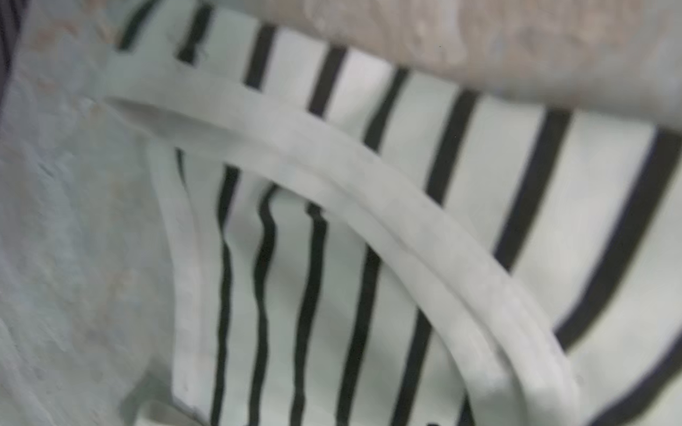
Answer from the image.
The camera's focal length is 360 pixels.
Looking through the camera, pixel [429, 346] is about 11.0 cm away.
The vector from pixel [468, 6] to the white-trimmed straps at [334, 168] has a length of 4.8 cm.
The depth of pixel [468, 6] is 8.4 cm.
The z-distance from the camera to pixel [569, 381] is 9.0 cm.
